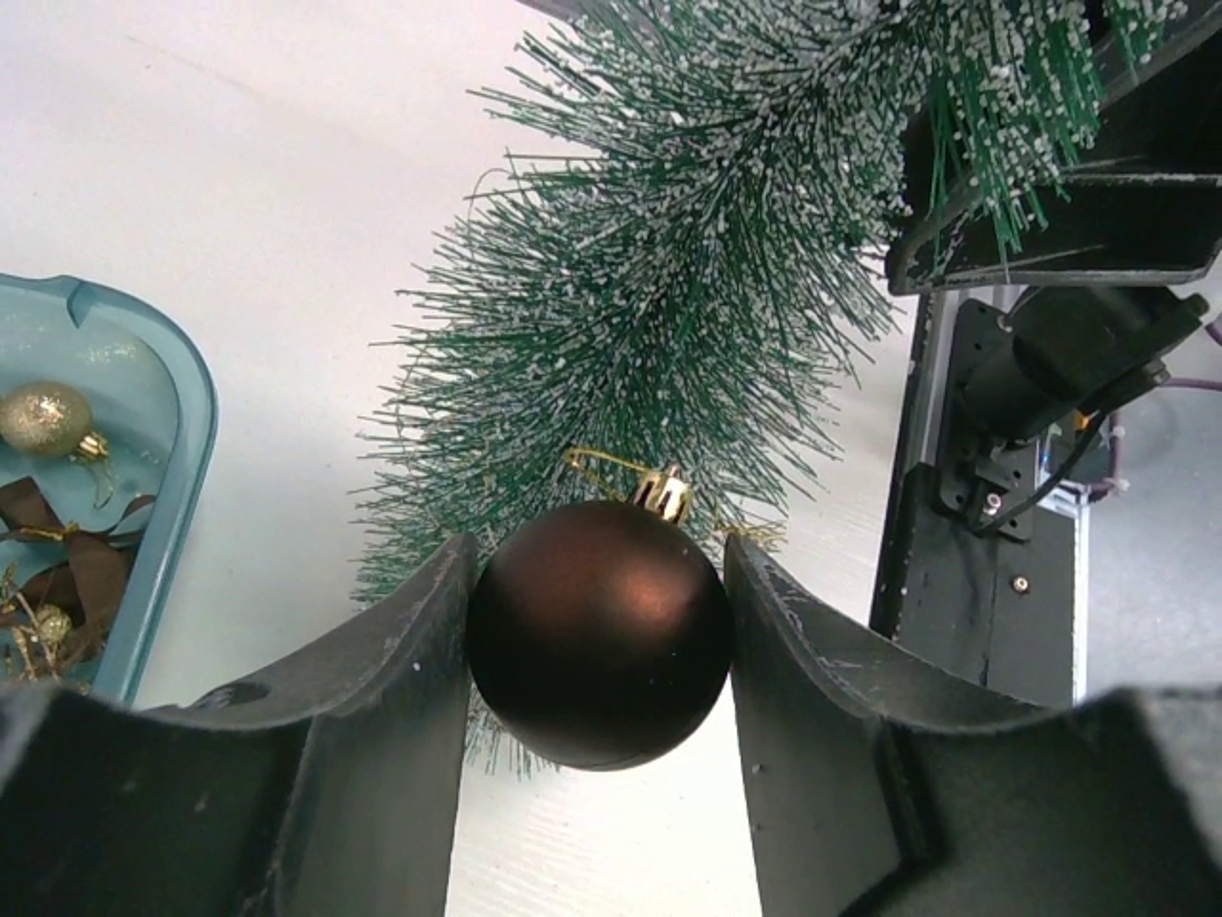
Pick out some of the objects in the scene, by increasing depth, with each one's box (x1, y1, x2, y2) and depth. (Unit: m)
1. green artificial christmas tree: [359, 0, 1184, 602]; 0.154 m
2. gold glitter ball ornament: [34, 604, 73, 650]; 0.326 m
3. brown ribbon bow: [0, 478, 155, 667]; 0.334 m
4. gold glitter ball ornament: [0, 380, 107, 460]; 0.359 m
5. teal plastic bin: [0, 275, 218, 703]; 0.362 m

